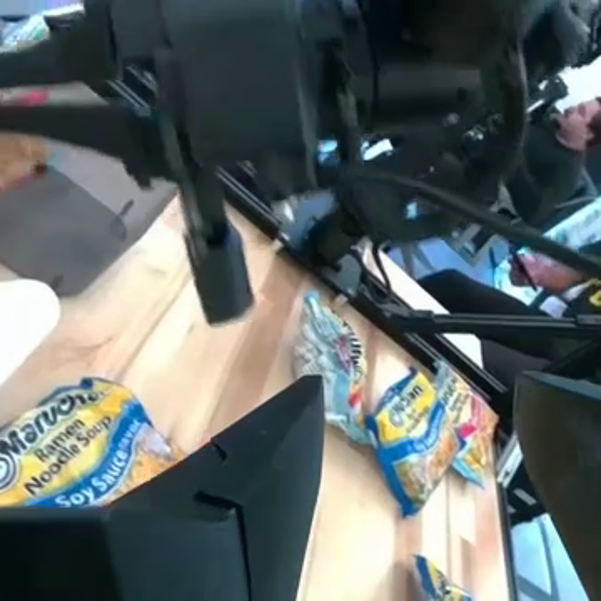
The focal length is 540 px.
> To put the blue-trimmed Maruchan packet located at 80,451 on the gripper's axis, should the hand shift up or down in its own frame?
The gripper should go down.
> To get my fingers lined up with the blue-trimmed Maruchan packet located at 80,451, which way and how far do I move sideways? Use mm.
Best guess: 182 mm left.
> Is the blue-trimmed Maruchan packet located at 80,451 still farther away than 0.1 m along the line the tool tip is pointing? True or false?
true
